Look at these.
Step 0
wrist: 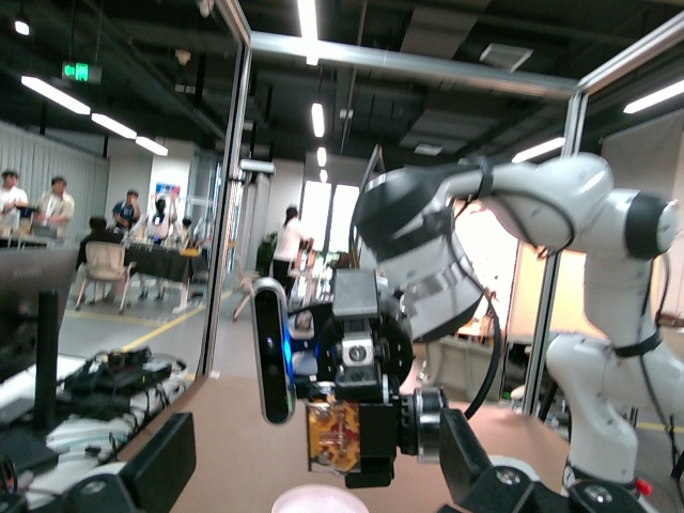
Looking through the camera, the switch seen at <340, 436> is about 231 millimeters away.
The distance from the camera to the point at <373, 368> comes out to 243 millimeters.
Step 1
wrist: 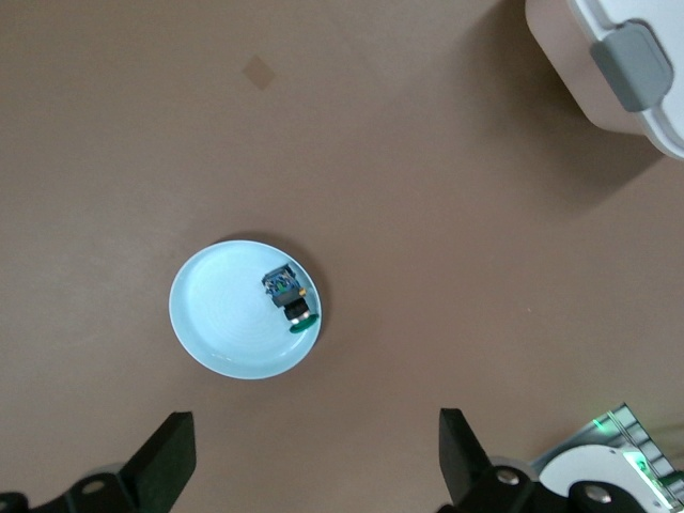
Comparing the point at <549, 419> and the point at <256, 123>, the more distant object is the point at <549, 419>.
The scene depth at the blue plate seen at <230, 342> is 532 millimeters.
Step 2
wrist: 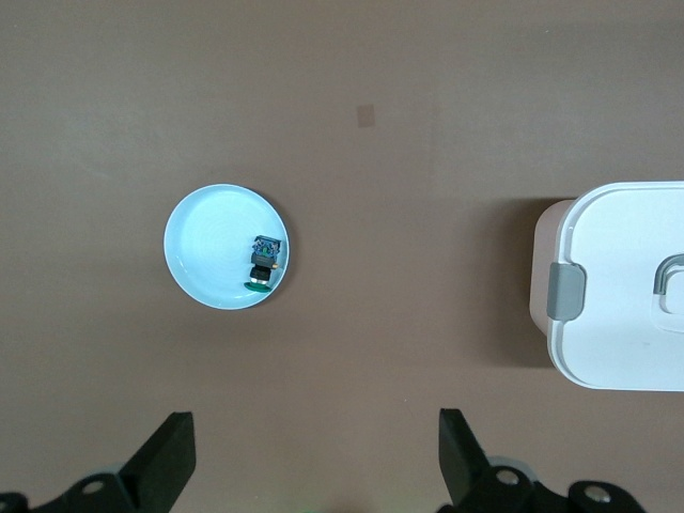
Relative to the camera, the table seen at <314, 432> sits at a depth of 665 millimeters.
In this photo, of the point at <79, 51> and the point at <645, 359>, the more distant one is the point at <79, 51>.
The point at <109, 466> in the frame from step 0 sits 863 millimeters from the camera.
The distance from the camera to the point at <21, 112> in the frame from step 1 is 447 millimeters.
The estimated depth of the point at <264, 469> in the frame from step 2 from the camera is 681 millimeters.
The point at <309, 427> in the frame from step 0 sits 235 millimeters from the camera.
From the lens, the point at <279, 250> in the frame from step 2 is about 603 millimeters away.
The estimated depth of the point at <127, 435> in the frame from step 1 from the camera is 574 millimeters.
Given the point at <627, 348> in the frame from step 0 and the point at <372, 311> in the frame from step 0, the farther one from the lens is the point at <627, 348> in the frame from step 0.
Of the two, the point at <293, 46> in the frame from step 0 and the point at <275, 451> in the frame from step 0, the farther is the point at <293, 46> in the frame from step 0.
